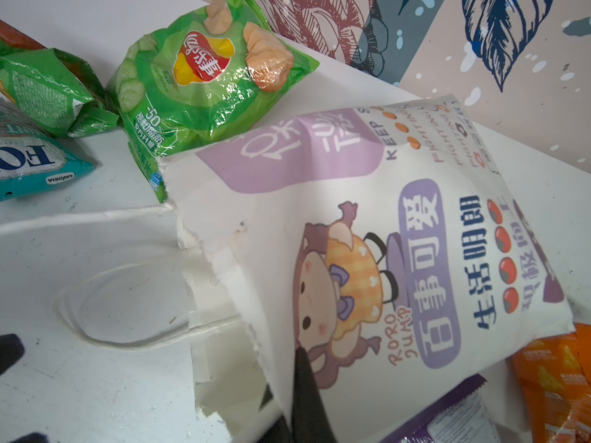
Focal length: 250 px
Q1. Find the real distance, not the image one, between the surface at (112,292) and the surface at (291,182). In inches, please. Roughly is fine.
A1. 9

Q2. Is it the surface at (291,182) or the surface at (112,292) that's closer to the camera?
A2. surface at (291,182)

Q3. Give me the direct distance from the surface at (362,45) to the surface at (73,406). In inches, please. Roughly is fine.
A3. 21

Q4. Let me know how far beyond the surface at (73,406) the surface at (101,65) sits along the viewing direction. In inches, please. Roughly is fine.
A4. 5

